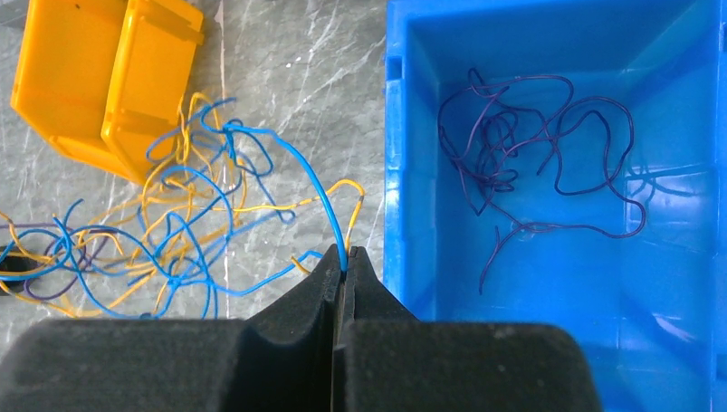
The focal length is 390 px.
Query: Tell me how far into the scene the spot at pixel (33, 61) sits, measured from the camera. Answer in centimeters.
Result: 33.8 cm.
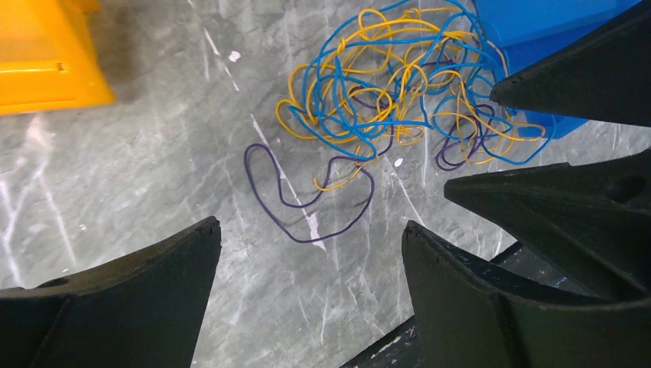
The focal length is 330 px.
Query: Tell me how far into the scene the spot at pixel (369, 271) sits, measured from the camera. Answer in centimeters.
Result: 27.4 cm.
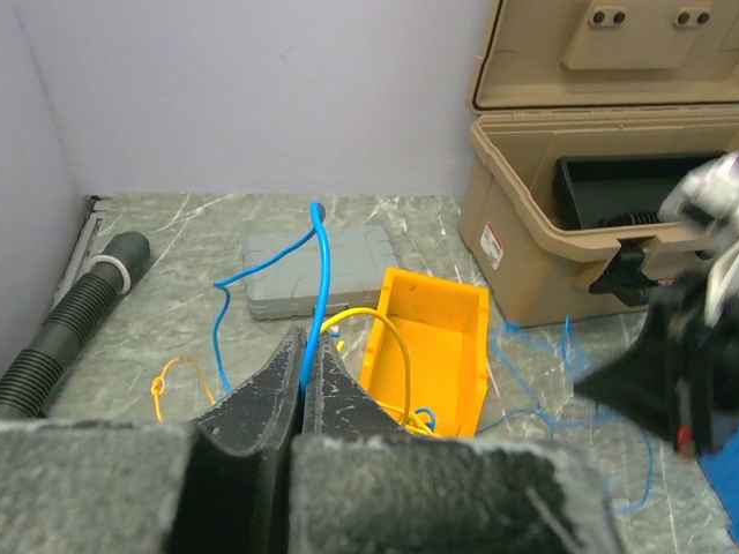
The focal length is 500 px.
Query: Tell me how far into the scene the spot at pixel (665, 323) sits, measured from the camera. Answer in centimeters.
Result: 29.7 cm.
